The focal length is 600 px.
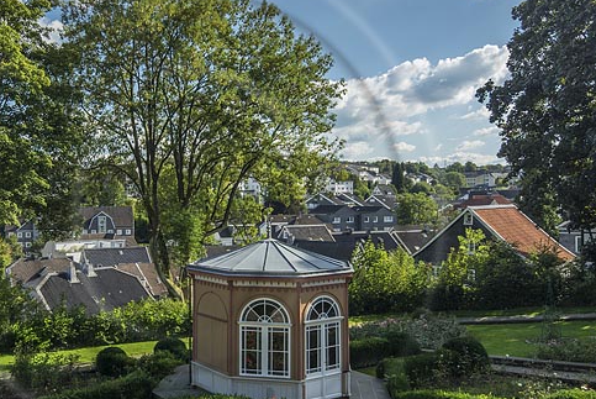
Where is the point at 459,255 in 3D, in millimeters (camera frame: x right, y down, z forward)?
(7792, 2827, 32692)

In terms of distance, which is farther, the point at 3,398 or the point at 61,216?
the point at 61,216

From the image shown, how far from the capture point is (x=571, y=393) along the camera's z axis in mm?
11209

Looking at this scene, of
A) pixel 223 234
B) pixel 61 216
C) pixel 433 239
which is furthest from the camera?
pixel 223 234

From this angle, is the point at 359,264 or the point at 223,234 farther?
the point at 223,234

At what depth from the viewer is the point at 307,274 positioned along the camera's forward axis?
13.5 m

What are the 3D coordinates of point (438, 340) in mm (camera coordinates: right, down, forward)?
(4154, 4375, 19877)

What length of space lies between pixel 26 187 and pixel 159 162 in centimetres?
722

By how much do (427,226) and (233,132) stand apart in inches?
2027

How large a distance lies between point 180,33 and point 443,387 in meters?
15.4

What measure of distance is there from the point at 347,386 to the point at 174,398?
413 centimetres

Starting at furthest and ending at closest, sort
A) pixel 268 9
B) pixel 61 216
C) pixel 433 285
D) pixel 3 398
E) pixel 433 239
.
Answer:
pixel 433 239 → pixel 433 285 → pixel 268 9 → pixel 61 216 → pixel 3 398

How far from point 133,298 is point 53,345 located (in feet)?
40.4

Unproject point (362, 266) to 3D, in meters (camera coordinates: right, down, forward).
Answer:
(3.10, 3.52, 32.93)

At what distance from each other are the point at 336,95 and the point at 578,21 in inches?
358

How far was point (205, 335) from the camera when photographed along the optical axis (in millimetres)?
14636

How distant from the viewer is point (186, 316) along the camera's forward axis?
77.3 feet

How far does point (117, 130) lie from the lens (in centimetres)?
2322

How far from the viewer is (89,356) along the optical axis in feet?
66.1

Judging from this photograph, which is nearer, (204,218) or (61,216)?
(61,216)

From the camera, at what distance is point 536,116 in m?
27.7

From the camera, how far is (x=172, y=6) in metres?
22.0

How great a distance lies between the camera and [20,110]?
18629 millimetres
